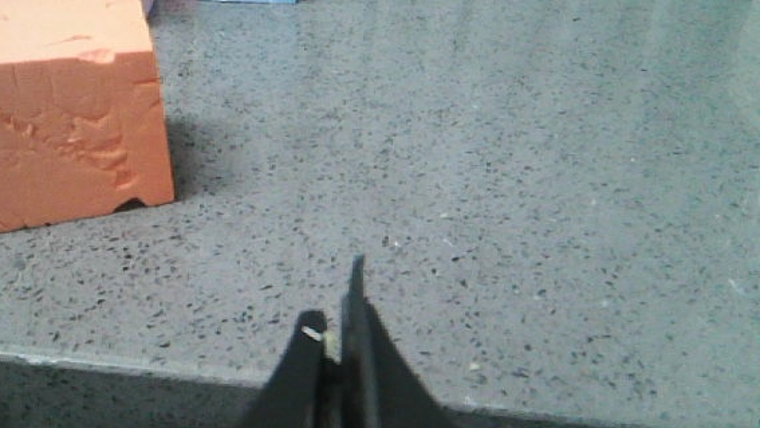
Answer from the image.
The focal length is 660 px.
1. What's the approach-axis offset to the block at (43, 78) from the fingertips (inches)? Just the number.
3.9
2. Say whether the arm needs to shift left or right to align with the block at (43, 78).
left
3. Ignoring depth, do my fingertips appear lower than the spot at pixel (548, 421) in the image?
no
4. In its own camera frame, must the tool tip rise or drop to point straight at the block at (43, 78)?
up
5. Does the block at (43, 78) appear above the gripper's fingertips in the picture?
yes
